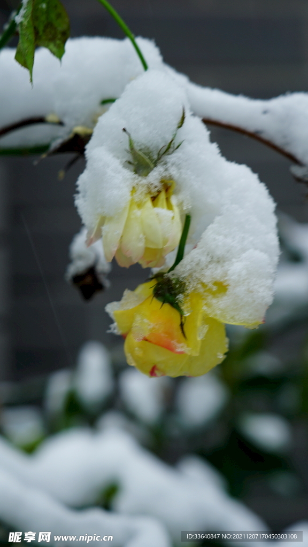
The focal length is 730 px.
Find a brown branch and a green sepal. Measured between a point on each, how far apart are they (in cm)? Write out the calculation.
Brown branch: pixel (254, 136), depth ≈ 44.1 cm
Green sepal: pixel (170, 294), depth ≈ 36.5 cm
Difference across the image ≈ 10.7 cm
Depth difference = 44.1 - 36.5 = 7.6 cm
Straight-line distance = sqrt(difference across the image^2 + depth difference^2) = sqrt(10.7^2 + 7.6^2) = 13.1 cm
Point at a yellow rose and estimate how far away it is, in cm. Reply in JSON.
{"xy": [168, 334], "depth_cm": 35.2}
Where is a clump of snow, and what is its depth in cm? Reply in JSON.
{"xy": [194, 193], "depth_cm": 35.2}
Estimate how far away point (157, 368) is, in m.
0.36
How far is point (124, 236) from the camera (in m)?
0.34
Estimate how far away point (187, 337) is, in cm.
35.2
